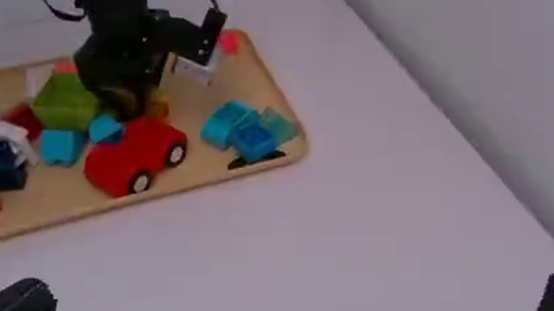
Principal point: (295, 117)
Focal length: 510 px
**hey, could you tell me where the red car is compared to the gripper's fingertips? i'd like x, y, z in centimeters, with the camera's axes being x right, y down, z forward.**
(-15.9, 1.1, 37.9)

